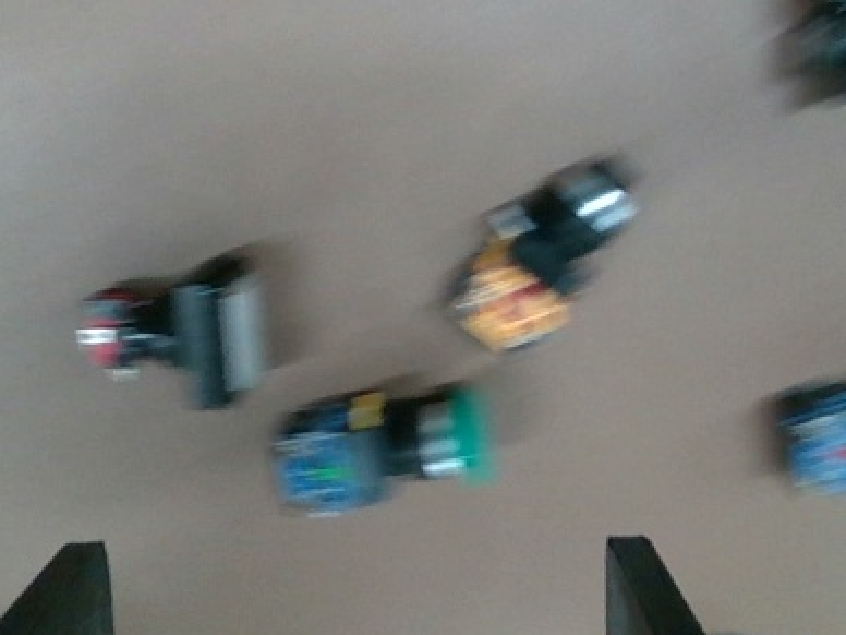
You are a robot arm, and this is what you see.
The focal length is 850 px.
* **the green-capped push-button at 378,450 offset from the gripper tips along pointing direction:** 14.7 cm.
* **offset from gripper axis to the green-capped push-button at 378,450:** Left 0.2 cm, then down 3.4 cm.
